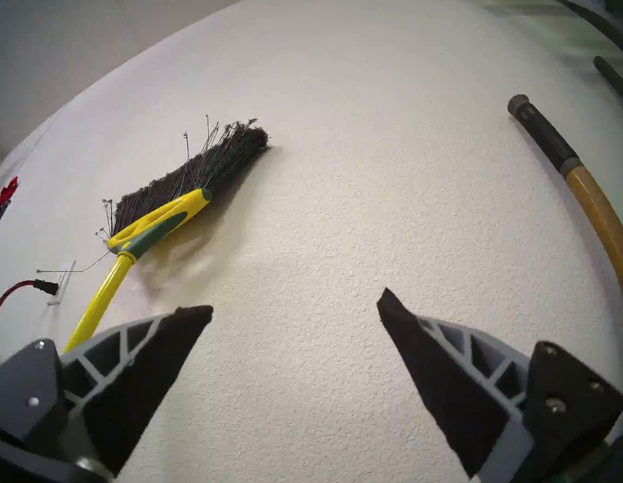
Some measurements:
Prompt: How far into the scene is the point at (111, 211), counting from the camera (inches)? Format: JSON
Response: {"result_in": 24.7}

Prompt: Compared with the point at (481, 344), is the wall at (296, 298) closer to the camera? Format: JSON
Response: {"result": false}

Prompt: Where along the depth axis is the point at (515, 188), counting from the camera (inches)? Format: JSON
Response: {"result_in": 13.9}

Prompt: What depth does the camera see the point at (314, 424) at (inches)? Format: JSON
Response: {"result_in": 11.0}

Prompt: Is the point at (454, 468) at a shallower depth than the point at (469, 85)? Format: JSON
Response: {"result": true}

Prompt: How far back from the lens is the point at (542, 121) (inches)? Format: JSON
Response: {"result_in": 13.6}

